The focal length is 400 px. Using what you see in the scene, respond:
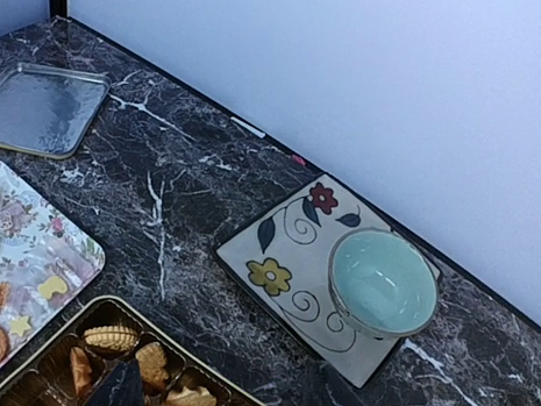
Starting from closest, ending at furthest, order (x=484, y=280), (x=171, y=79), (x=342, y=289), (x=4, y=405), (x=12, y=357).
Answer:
(x=4, y=405), (x=12, y=357), (x=342, y=289), (x=484, y=280), (x=171, y=79)

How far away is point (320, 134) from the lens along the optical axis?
0.55 m

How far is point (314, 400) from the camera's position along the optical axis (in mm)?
85

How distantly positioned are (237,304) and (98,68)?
1.465 ft

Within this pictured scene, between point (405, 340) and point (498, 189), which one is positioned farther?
point (498, 189)

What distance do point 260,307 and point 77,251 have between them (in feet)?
0.63

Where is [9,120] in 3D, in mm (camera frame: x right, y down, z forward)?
(-351, -109, 449)

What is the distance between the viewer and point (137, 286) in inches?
14.54

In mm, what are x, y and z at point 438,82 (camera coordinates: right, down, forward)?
(197, -136, 422)

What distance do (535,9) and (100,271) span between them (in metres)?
0.51

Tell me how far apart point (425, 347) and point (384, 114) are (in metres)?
0.28

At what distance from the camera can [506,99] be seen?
0.39 m

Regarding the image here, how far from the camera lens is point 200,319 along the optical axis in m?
0.37

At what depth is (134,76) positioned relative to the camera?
58.6 cm

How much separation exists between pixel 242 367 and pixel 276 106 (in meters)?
0.36

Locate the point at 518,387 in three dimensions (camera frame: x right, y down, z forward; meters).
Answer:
(0.318, 0.234, 0.404)

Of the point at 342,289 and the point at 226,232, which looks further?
the point at 226,232

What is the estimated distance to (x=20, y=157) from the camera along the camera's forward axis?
16.60 inches

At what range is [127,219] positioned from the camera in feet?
1.36

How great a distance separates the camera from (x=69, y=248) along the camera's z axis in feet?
1.18

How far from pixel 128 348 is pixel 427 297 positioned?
0.922 feet

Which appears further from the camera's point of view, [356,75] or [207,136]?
[207,136]

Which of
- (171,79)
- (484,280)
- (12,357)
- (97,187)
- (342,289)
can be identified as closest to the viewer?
(12,357)
